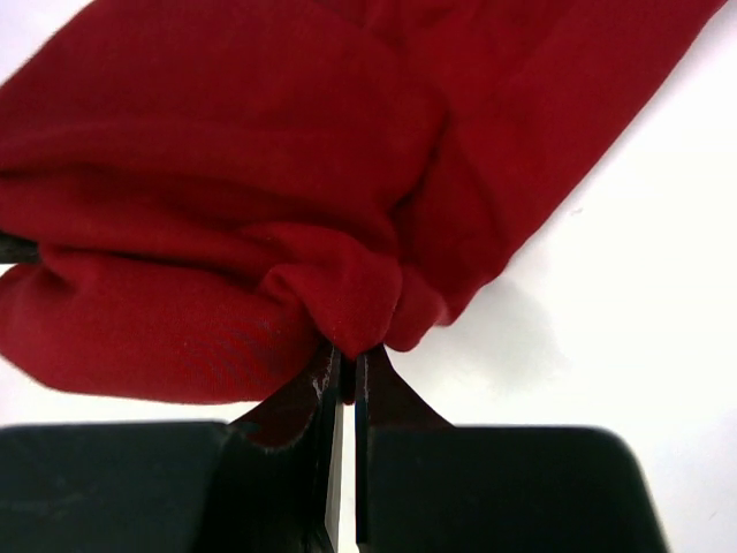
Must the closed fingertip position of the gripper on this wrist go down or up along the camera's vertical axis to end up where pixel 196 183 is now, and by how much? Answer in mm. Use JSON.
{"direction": "up", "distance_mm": 55}

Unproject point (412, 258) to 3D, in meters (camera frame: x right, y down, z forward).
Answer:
(0.021, -0.011, 0.231)

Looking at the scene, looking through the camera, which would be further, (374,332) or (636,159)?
(636,159)

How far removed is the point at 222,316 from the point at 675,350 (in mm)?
215

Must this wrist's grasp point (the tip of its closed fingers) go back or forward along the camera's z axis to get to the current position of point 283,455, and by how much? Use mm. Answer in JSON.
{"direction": "back", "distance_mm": 107}

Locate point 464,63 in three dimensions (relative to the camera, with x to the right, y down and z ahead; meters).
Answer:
(0.046, -0.106, 0.223)

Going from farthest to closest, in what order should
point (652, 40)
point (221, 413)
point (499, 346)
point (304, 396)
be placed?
point (221, 413), point (499, 346), point (652, 40), point (304, 396)

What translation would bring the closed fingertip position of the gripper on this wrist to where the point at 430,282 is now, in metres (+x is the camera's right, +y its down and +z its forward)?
(0.035, -0.018, 0.081)

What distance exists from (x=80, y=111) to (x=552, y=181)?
20.0 centimetres

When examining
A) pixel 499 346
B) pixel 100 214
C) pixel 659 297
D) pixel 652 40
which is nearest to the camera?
pixel 100 214

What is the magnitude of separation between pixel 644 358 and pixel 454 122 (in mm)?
153

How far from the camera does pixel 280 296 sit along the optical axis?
0.135 m

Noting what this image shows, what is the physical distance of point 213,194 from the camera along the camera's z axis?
0.566ft

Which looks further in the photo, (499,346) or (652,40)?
(499,346)

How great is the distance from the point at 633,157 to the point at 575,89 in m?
0.047

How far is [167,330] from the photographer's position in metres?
0.133

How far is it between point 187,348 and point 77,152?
83 millimetres

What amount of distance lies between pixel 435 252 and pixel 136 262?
0.139 m

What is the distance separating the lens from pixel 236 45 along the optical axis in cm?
19.9

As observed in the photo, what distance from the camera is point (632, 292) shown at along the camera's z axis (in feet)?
0.744

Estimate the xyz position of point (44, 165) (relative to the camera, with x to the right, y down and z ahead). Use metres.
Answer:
(-0.111, -0.039, 0.152)

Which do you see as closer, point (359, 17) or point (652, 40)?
point (652, 40)

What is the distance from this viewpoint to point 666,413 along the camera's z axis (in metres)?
0.228

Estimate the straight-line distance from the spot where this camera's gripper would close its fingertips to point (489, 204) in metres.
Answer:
0.113

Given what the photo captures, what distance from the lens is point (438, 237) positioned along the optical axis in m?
0.231

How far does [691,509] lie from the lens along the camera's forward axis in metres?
0.230

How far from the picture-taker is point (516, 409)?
0.254 m
